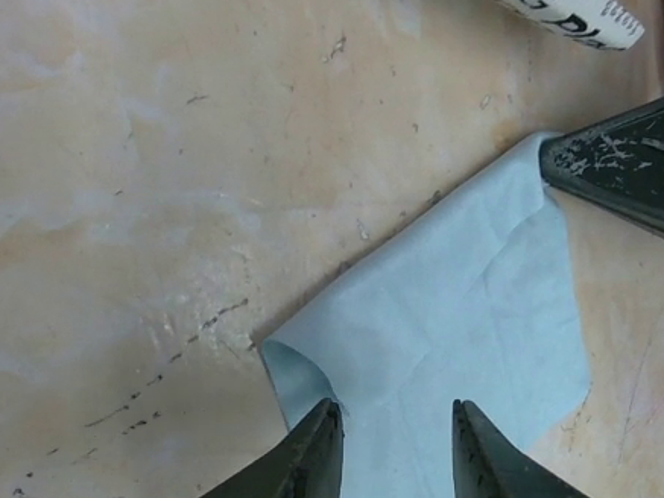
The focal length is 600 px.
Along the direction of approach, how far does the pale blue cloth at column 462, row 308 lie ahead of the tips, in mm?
about 58mm
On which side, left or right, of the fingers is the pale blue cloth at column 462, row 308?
right
